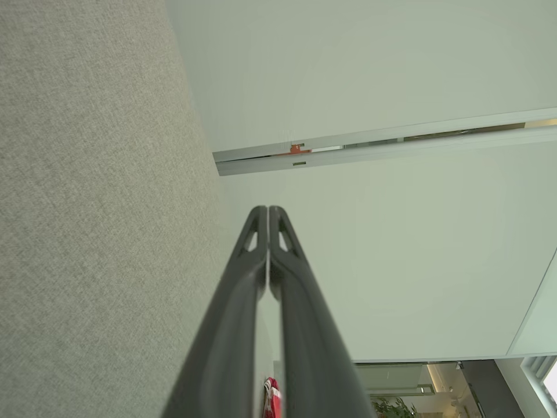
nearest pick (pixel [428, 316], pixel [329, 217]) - Pixel [329, 217]
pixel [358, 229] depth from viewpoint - 876 mm
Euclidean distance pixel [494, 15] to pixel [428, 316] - 962 mm
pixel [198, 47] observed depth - 607 mm
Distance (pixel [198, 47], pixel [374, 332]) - 1169 mm
